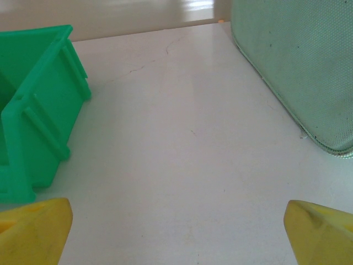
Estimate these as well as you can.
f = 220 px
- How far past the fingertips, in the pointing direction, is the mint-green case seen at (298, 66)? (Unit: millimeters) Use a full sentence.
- The remaining forward travel before the fingers are even with the mint-green case seen at (298, 66) is 134 mm.
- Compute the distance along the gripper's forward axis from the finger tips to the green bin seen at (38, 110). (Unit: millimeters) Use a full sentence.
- Counting only the direction the gripper points, the green bin seen at (38, 110) is ahead of the jaw tips by 96 mm.
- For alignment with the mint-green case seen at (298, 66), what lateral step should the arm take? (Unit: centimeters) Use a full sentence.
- The off-center distance of the mint-green case seen at (298, 66) from the gripper centerline is 10.9 cm to the right.
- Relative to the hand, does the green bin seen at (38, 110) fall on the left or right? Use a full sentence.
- To center on the green bin seen at (38, 110), the arm must translate left.
